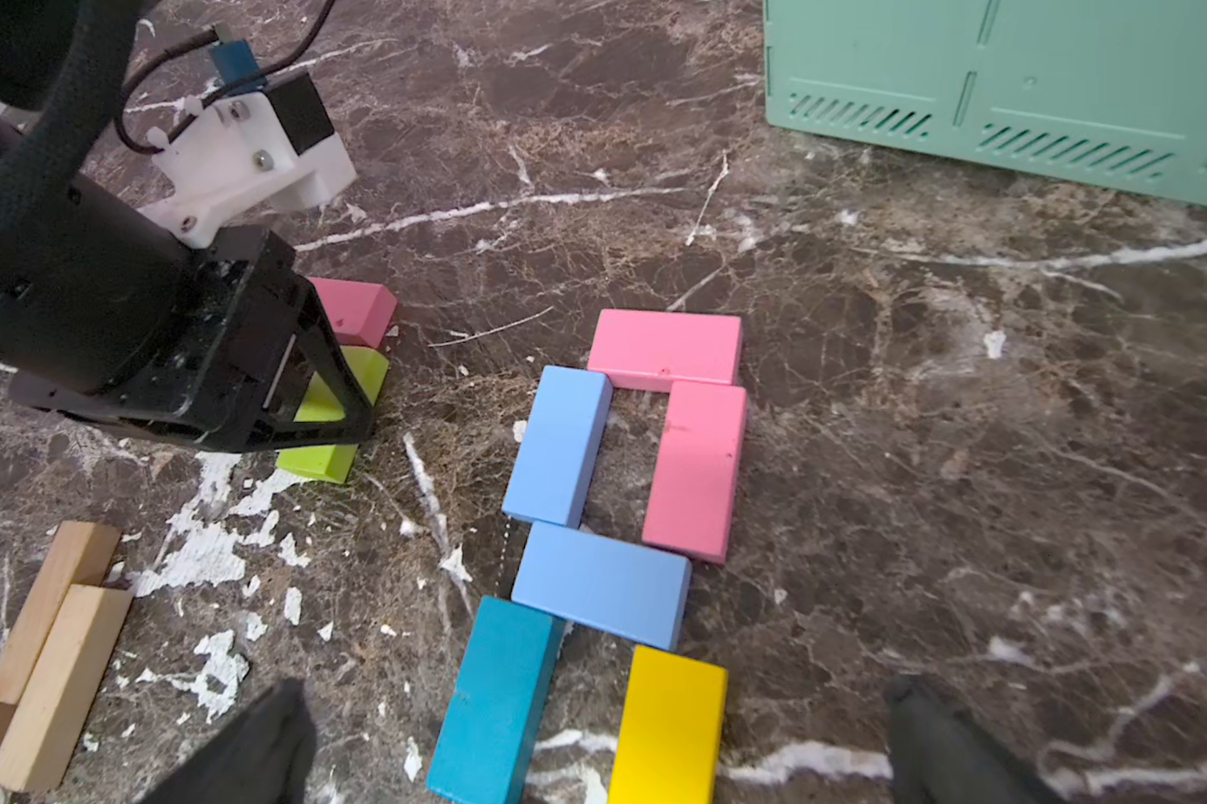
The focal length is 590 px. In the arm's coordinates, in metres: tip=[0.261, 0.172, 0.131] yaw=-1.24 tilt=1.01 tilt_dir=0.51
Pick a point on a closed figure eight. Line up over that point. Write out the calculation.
Closed figure eight: pixel (603, 583)
Going straight down, the gripper lands at: (691, 728)
Offset right in the image ≈ -0.028 m
Offset up in the image ≈ 0.042 m
Image right, in the arm's axes = (cos(yaw), sin(yaw)) = (cos(-1.24), sin(-1.24)) = (0.325, -0.946)
Image up, in the arm's axes = (-sin(yaw), cos(yaw)) = (0.946, 0.325)
Move = offset right * image right + offset up * image up = -0.028 * (0.325, -0.946) + 0.042 * (0.946, 0.325) = (0.031, 0.040) m
New position = tip + move = (0.261, 0.172) + (0.031, 0.040) = (0.292, 0.212) m
Length of the move = sqrt(0.031^2 + 0.040^2) = 0.051 m
Lined up before moving (within 0.02 m)? 0.051 >= 0.02, so no
